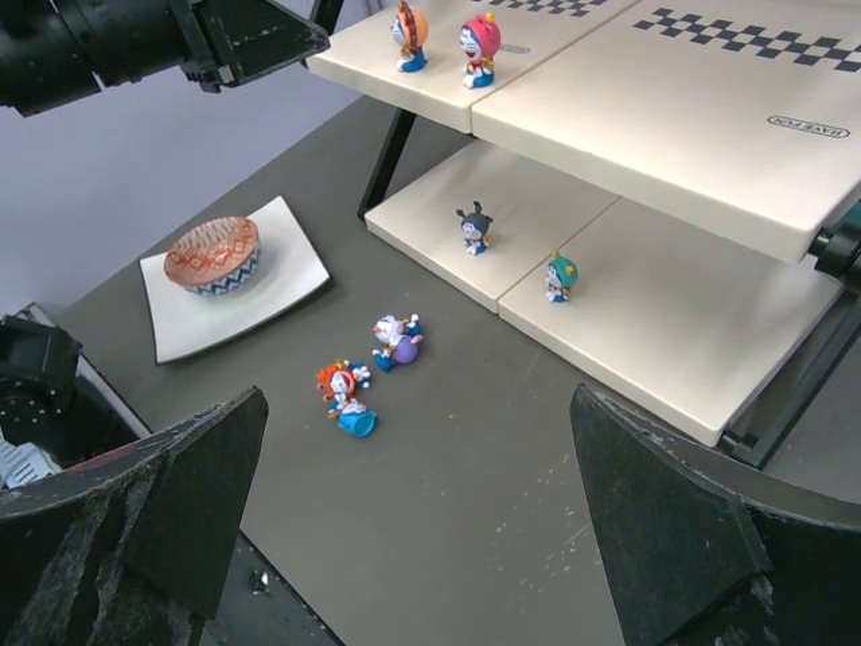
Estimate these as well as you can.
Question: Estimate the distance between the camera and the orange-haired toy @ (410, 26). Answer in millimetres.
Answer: 399 mm

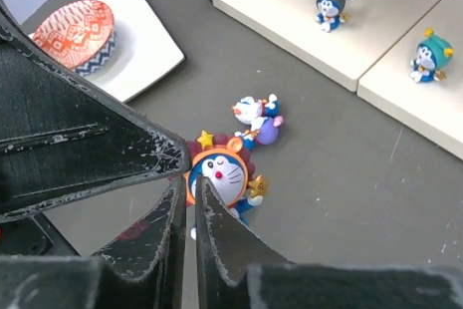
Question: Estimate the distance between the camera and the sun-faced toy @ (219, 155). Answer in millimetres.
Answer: 163 mm

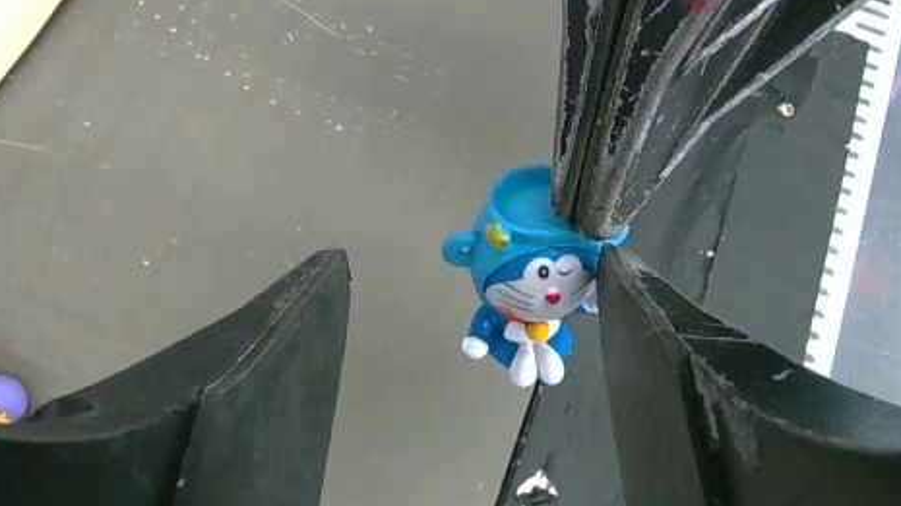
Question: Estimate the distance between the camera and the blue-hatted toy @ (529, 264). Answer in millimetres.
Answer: 144 mm

